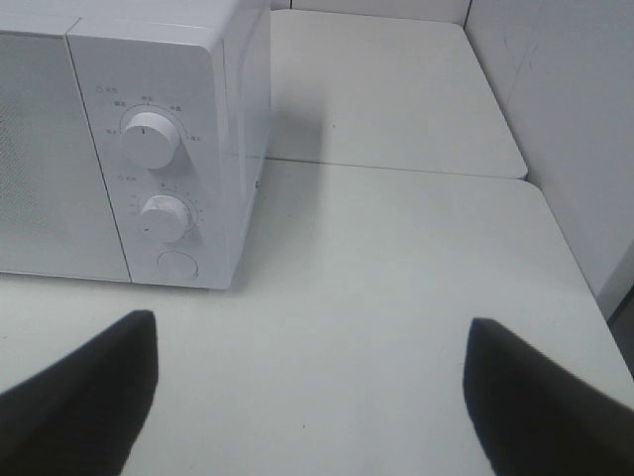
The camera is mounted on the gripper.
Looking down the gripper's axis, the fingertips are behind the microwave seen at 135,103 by 10 inches.
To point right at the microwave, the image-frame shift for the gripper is up.
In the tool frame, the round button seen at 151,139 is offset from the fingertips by 4 inches left, 0 inches up and 9 inches forward.
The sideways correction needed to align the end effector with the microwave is 5 inches left.
